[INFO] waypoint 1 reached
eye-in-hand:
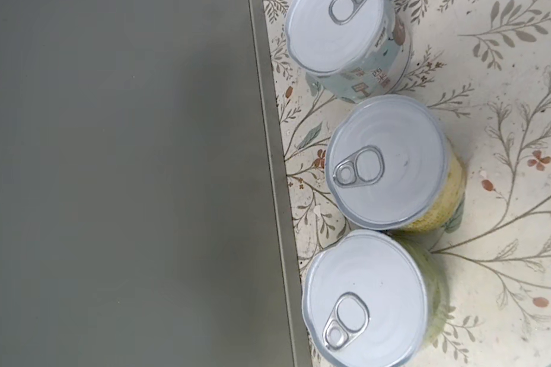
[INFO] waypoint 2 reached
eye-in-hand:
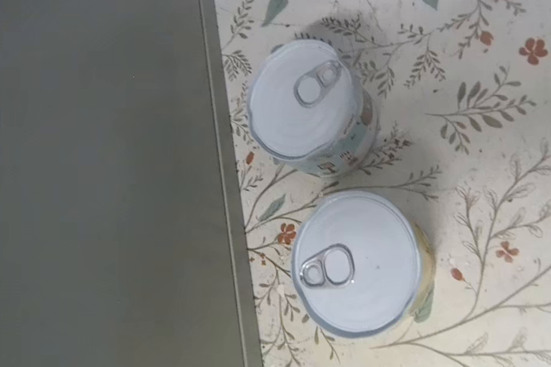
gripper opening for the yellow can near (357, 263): 7.3 cm
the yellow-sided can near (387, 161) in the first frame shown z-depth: 23.3 cm
